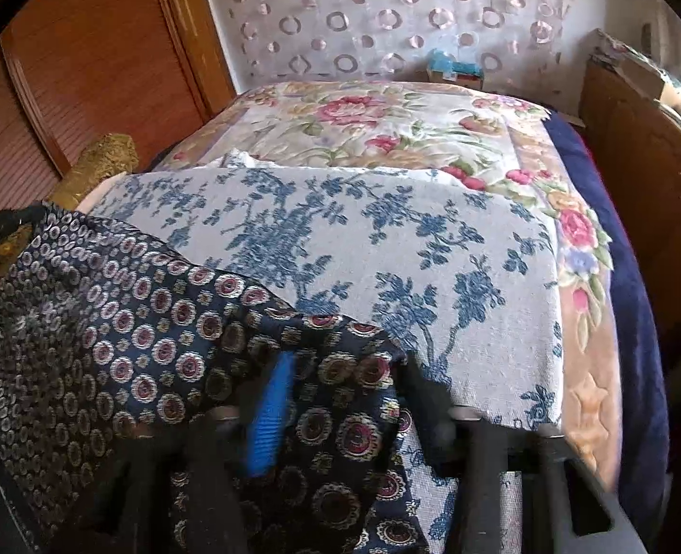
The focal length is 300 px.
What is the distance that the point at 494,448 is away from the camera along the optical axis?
2.38 inches

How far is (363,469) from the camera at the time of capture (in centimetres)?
9.6

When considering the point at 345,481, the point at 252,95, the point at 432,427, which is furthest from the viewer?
the point at 252,95

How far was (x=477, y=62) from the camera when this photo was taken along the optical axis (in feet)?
4.183

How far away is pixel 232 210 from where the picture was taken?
290 mm

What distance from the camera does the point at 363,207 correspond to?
26.3 cm

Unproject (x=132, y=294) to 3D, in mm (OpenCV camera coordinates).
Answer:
(-160, 12, 190)

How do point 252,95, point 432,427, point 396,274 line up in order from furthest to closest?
point 252,95 → point 396,274 → point 432,427

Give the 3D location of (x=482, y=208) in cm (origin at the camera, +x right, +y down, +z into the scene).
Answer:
(13.0, -6.4, 24.8)

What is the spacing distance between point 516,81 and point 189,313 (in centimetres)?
197.6

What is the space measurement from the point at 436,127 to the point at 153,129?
102.7cm

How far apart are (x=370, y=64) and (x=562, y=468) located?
6.570 ft

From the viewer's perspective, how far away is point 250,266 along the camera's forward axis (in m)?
0.242

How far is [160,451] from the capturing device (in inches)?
2.37

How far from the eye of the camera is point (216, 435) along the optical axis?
0.067 metres

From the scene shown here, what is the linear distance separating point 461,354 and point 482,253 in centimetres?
8.7

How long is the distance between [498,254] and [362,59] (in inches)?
72.72

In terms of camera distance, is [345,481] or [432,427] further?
[345,481]

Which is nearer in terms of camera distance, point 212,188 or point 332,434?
point 332,434

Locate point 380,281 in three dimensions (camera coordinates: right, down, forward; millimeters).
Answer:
(29, 3, 215)

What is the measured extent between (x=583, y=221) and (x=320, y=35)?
1.767 m

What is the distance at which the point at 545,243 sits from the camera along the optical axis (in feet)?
0.721

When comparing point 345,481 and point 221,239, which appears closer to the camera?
point 345,481
